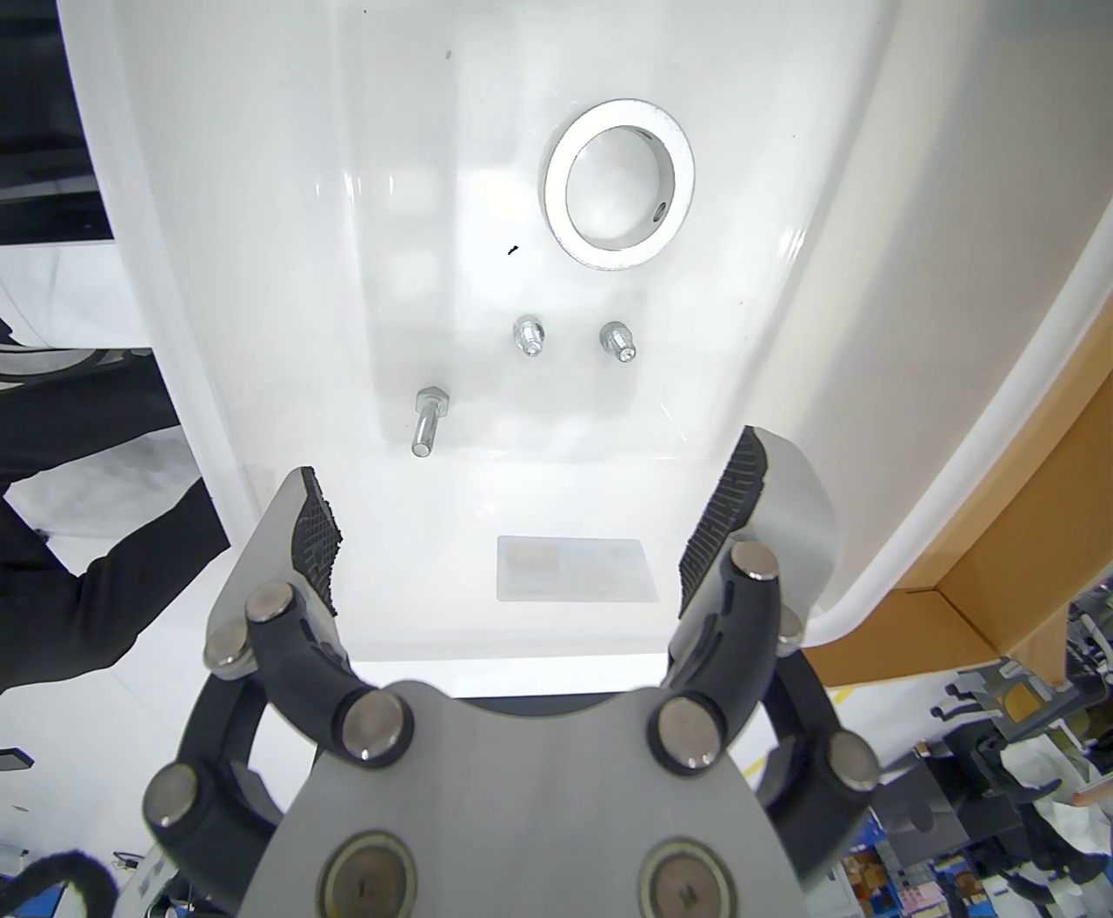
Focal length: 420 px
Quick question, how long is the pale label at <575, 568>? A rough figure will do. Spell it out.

six centimetres

